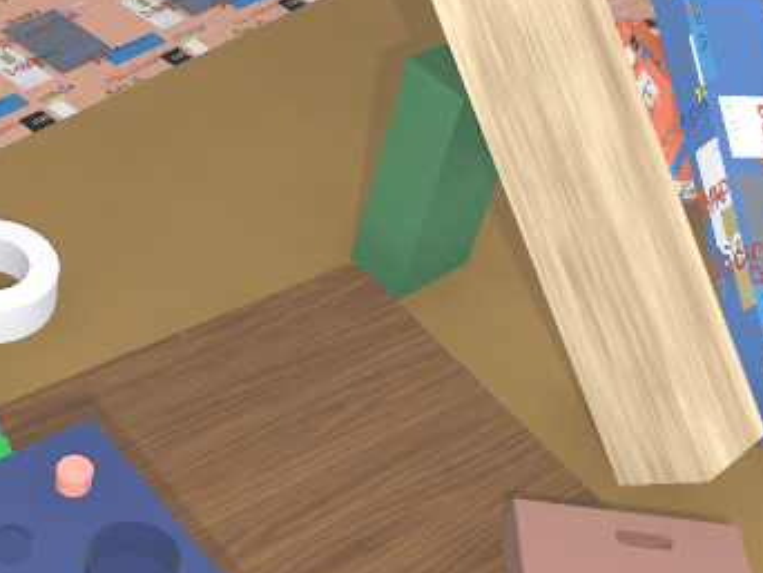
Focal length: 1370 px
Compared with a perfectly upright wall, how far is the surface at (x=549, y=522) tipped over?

90°

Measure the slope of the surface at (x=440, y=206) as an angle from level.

89°

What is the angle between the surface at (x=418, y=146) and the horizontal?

90°

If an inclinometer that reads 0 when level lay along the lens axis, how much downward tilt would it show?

41°

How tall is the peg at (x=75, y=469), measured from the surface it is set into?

0.7 centimetres

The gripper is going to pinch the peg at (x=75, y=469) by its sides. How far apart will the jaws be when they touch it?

1.2 centimetres

